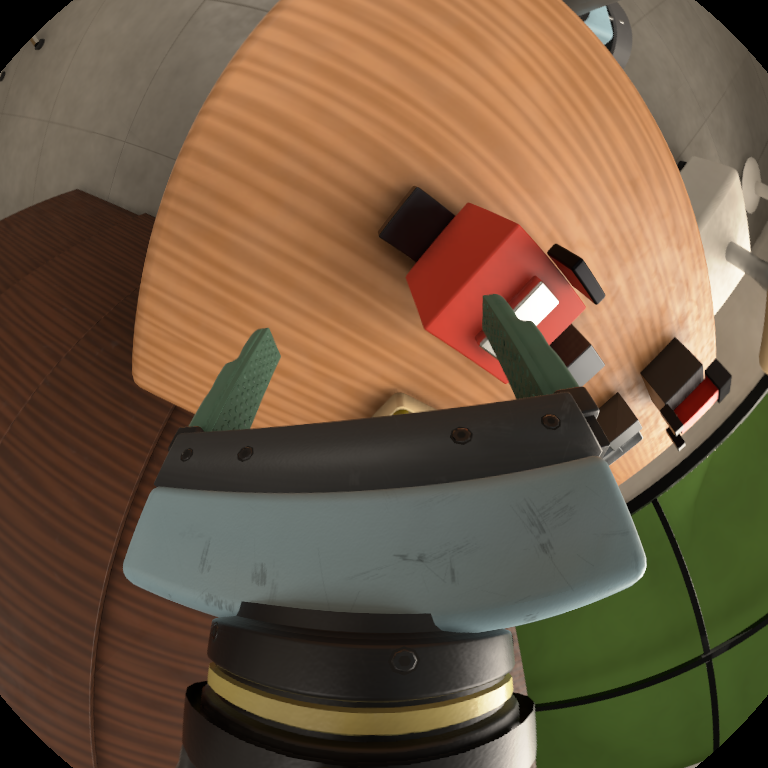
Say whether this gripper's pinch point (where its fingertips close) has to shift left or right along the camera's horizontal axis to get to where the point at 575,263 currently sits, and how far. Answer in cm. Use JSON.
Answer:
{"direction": "right", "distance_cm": 10.8}

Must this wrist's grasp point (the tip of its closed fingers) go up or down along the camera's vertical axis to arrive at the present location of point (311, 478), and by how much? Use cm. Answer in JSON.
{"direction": "down", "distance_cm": 4.9}

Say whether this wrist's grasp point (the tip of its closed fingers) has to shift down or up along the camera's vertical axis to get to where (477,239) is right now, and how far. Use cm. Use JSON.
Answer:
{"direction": "up", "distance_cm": 6.5}

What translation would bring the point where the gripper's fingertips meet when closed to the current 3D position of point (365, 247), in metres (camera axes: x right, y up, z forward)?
(-0.012, 0.096, 0.106)

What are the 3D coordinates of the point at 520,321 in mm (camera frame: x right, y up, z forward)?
(56, 26, 112)

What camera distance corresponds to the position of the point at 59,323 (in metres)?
0.334

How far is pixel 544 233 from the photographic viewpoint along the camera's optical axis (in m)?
0.247

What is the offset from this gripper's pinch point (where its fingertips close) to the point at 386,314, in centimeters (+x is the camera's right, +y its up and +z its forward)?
(0.7, 4.2, 15.5)

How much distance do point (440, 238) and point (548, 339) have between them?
12.0 centimetres

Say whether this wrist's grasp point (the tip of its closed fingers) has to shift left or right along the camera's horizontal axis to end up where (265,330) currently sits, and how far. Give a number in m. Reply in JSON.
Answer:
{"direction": "left", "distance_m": 0.057}

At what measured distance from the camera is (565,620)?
142.7 cm

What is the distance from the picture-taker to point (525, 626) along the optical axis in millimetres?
1649

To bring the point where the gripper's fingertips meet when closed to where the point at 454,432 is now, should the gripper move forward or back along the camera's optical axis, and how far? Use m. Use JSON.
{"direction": "back", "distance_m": 0.089}

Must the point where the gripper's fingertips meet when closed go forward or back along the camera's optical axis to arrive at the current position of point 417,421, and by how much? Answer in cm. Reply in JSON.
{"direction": "back", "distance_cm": 8.4}

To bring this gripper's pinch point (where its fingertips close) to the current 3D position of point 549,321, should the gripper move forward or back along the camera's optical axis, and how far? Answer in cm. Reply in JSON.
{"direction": "forward", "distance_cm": 3.7}

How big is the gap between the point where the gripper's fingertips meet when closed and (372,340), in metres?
0.176

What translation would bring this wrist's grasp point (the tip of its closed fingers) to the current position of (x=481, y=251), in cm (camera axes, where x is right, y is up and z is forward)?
(6.5, 5.1, 1.4)

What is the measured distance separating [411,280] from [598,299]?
14.8cm

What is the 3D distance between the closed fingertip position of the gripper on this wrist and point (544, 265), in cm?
11.5

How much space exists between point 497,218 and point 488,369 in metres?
0.108
